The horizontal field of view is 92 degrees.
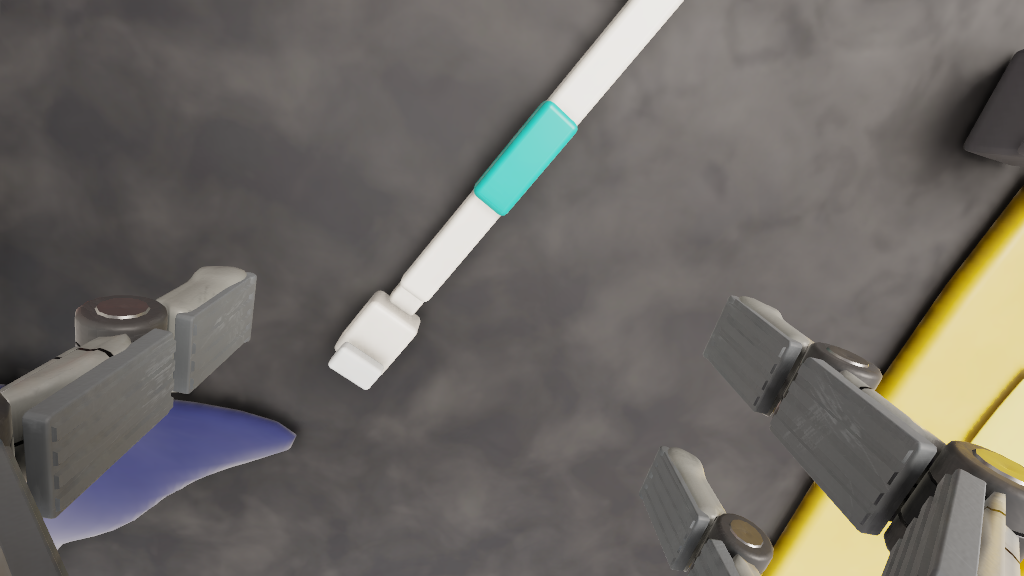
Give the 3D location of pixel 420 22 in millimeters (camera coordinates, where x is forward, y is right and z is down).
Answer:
(199, -37, -107)

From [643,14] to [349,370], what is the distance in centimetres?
19.3

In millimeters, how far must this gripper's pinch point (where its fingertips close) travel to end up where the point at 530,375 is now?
119

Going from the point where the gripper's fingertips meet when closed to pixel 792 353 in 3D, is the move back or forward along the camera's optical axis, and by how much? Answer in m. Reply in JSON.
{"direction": "back", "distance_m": 0.030}

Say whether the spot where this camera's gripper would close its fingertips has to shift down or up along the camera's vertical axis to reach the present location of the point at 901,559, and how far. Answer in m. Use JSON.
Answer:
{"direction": "down", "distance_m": 0.018}

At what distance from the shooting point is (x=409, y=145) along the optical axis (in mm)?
216

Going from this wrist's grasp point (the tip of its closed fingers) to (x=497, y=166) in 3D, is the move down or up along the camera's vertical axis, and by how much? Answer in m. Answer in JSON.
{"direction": "up", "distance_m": 0.071}

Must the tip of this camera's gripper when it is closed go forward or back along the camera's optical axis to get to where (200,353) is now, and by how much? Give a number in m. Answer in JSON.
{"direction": "back", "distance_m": 0.033}

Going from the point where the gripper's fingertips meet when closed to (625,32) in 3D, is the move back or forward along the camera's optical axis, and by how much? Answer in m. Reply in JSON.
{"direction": "forward", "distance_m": 0.048}

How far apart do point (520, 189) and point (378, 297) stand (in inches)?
3.23

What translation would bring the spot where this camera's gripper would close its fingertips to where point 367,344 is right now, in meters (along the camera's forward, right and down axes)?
(0.083, -0.057, 0.006)

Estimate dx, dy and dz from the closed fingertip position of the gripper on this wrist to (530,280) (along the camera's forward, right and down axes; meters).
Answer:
(0.095, 0.019, -0.024)

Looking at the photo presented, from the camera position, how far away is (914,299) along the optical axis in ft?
0.84

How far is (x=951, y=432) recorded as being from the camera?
0.27m

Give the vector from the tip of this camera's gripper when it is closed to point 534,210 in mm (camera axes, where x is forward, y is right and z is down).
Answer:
(83, 20, -56)

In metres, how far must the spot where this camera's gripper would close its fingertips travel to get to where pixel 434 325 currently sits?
0.10

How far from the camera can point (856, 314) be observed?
257 mm

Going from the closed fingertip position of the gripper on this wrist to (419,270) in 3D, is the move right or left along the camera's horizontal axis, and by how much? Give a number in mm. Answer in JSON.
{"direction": "left", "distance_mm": 32}

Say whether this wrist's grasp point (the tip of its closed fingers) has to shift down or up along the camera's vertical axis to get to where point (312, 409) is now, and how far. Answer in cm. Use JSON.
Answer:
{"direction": "down", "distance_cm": 4.4}
